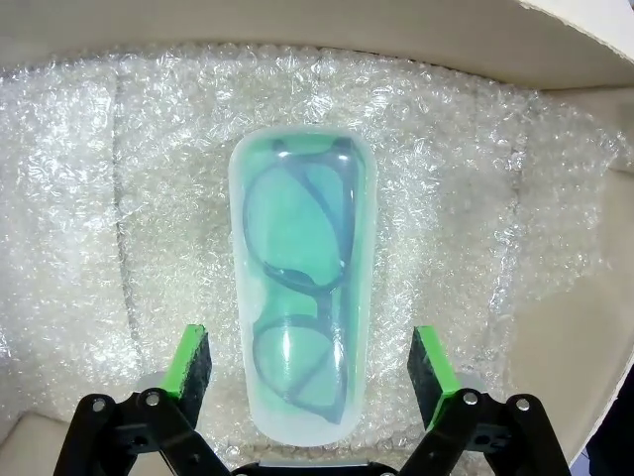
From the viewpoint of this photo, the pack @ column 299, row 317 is 6.3in away.
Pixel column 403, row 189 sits 6.8in from the camera.
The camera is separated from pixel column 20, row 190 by 6.0in.
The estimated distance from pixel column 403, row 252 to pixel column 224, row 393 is 5.2in.
